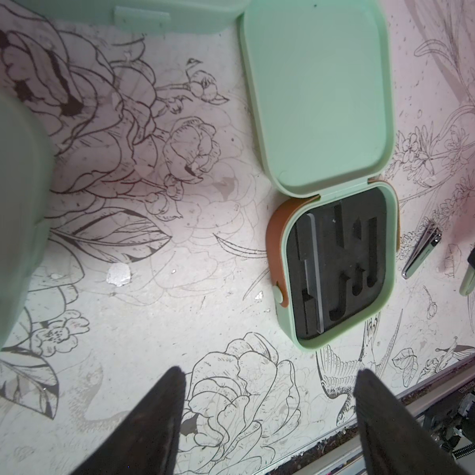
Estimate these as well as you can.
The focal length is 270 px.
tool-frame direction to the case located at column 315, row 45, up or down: Up.
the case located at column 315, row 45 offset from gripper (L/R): Right by 26 mm.
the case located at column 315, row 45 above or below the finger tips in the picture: Above.
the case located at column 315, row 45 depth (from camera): 159 mm.
